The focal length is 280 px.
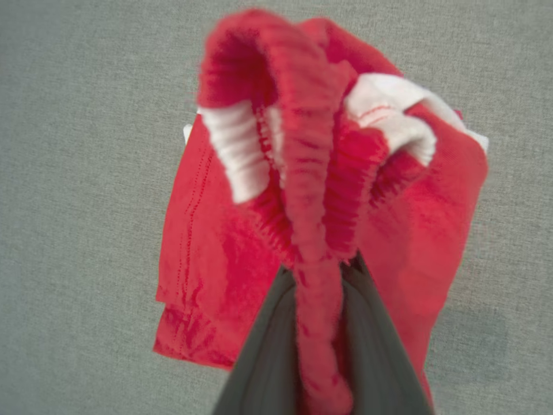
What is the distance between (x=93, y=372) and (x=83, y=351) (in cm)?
1.8

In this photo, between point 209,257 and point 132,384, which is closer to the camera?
point 209,257

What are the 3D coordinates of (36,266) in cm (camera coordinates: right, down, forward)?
(-19.3, 4.7, 24.5)

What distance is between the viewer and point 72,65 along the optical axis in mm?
242

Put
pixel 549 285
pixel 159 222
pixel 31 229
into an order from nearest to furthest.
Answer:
1. pixel 549 285
2. pixel 159 222
3. pixel 31 229

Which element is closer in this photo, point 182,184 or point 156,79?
point 182,184

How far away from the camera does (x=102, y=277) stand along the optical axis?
226mm

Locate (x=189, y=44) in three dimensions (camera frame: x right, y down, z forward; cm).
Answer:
(-6.4, -12.1, 21.6)

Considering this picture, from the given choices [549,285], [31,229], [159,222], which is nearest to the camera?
[549,285]

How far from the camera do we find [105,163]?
0.227m

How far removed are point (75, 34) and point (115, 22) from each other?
0.039 metres

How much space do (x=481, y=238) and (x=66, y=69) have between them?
0.332 metres

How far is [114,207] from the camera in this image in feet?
0.732

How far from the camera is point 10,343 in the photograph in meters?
0.259

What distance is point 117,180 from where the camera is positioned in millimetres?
223

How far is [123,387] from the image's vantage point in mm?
226

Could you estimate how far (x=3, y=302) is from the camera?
257 millimetres

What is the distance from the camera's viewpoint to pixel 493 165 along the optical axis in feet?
0.515

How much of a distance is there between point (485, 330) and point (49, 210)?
1.059 feet

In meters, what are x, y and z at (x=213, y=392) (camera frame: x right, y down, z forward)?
(-0.044, 0.130, 0.204)

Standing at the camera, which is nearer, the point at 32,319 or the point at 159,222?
the point at 159,222

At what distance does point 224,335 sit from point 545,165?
22.2 cm

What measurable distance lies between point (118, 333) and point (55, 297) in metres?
0.064
